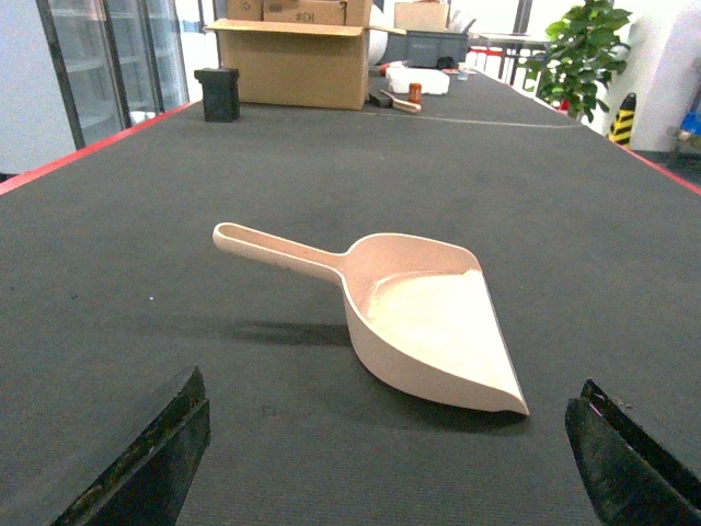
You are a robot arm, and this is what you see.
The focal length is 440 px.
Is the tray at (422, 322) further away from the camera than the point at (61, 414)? yes
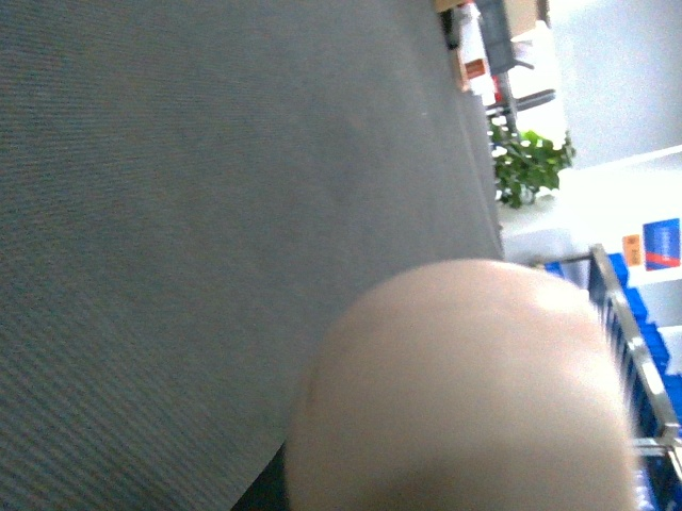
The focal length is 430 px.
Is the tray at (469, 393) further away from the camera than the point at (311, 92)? no
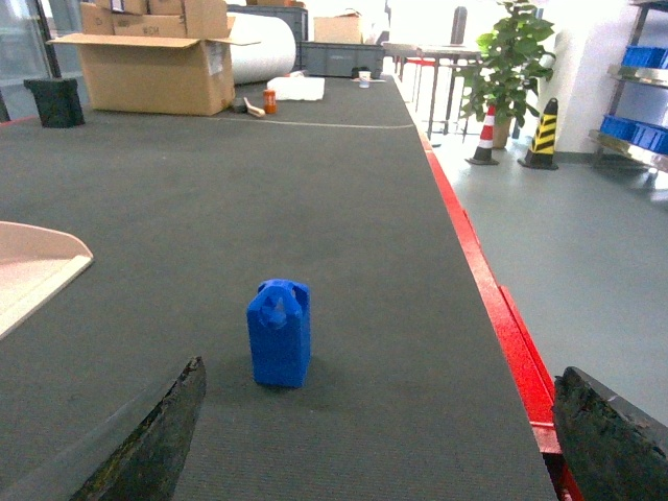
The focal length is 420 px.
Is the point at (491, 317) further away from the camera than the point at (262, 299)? yes
